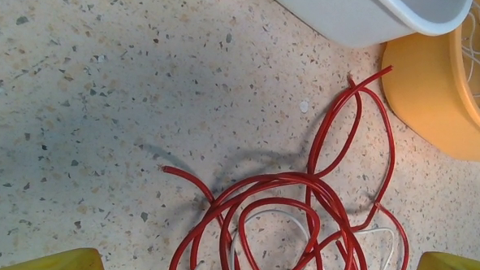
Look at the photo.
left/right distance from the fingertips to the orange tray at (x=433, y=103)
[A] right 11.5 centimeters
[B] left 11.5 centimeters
[A]
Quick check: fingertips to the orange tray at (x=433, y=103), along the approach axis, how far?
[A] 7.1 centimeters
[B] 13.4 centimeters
[B]
